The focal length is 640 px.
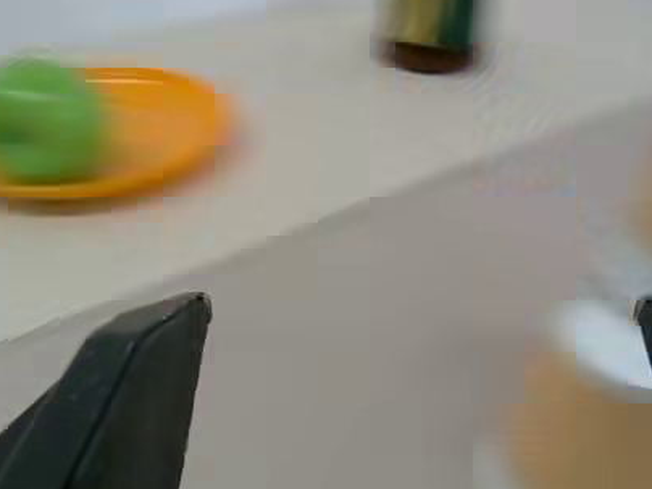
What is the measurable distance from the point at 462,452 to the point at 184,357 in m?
0.178

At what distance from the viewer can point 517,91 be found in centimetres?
53.9

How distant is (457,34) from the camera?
55.0cm

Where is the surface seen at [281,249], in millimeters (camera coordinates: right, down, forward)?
(-23, 3, 352)

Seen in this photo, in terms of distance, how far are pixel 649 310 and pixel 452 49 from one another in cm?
49.8

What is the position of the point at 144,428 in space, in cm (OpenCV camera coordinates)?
(-2.1, 2.1, 7.5)

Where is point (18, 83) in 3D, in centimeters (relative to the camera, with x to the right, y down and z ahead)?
(-17.3, -9.1, 37.7)

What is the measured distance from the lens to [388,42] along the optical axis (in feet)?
1.913

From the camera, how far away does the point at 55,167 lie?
382 millimetres

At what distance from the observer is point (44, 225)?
364 mm

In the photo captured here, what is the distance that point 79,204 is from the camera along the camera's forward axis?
38.2cm

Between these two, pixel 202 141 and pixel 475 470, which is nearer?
pixel 475 470

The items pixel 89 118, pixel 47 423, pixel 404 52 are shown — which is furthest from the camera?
pixel 404 52

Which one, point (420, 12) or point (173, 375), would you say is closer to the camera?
point (173, 375)

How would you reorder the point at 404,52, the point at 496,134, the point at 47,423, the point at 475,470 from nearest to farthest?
the point at 47,423 → the point at 475,470 → the point at 496,134 → the point at 404,52

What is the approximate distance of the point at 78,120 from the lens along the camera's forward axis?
0.386 m

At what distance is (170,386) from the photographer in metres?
0.084

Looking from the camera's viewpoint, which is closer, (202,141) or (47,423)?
(47,423)

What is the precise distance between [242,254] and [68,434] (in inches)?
11.19

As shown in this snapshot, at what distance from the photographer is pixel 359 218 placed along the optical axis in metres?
0.377

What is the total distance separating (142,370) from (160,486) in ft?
0.055

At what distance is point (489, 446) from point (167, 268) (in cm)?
18.4
